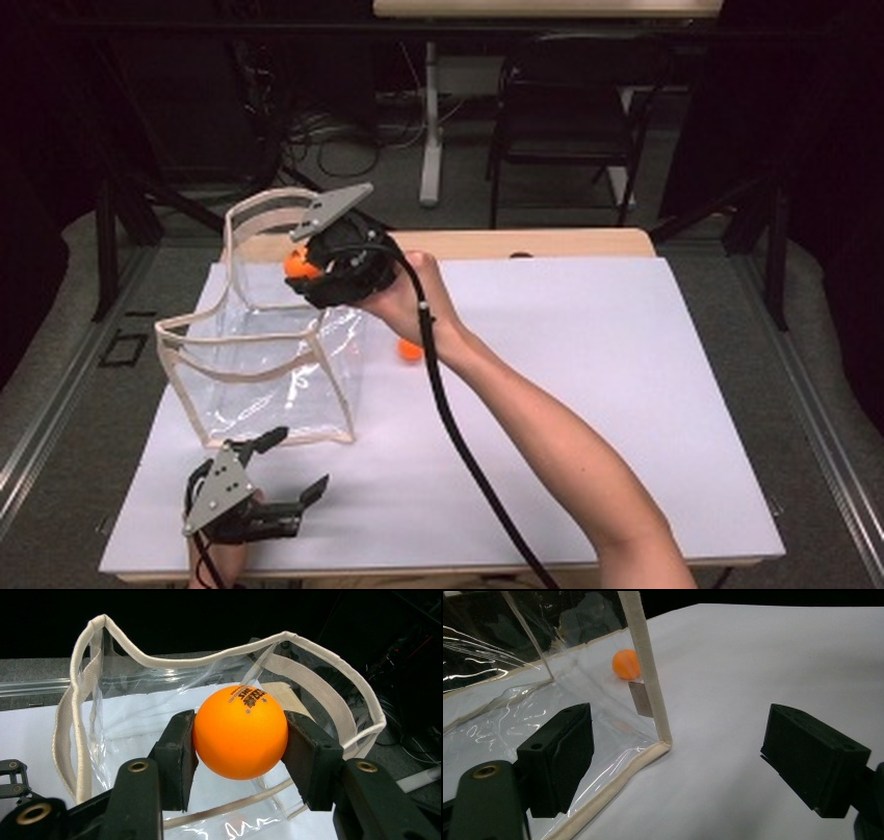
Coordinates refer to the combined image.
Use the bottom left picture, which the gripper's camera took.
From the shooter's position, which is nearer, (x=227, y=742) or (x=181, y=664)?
(x=227, y=742)

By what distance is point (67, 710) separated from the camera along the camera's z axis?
173mm

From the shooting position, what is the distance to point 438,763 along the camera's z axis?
1.374 meters

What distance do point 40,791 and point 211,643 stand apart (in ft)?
3.592

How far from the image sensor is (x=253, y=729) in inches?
2.70

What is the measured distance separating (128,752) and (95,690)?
5.55 inches

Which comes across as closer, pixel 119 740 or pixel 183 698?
pixel 119 740

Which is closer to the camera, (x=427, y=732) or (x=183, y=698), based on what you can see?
(x=183, y=698)

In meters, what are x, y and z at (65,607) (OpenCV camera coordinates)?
(-0.594, -0.417, 0.865)

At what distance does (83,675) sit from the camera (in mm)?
192

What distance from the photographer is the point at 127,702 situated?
395 mm

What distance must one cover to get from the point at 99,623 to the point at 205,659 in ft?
0.313

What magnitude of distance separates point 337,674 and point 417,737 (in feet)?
5.691

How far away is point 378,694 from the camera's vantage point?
170.7 centimetres

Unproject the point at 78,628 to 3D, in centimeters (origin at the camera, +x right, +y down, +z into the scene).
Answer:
(-59.4, -36.7, 94.1)

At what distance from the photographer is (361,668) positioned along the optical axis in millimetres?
1440

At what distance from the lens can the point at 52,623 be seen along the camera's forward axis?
0.898 meters
